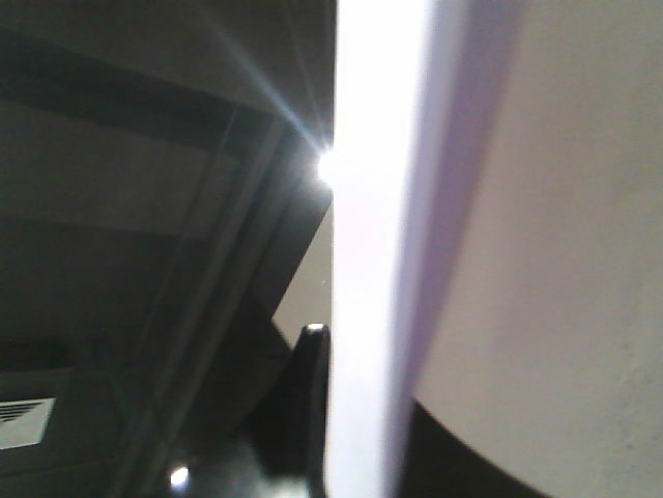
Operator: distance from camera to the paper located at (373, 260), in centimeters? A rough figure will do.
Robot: 8 cm
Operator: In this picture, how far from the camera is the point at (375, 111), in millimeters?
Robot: 74 mm
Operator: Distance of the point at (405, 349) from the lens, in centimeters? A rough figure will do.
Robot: 8 cm
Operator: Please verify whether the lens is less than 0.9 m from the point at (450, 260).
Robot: Yep
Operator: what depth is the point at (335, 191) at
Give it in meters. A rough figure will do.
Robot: 0.08 m
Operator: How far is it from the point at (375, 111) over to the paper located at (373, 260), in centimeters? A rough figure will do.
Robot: 2 cm
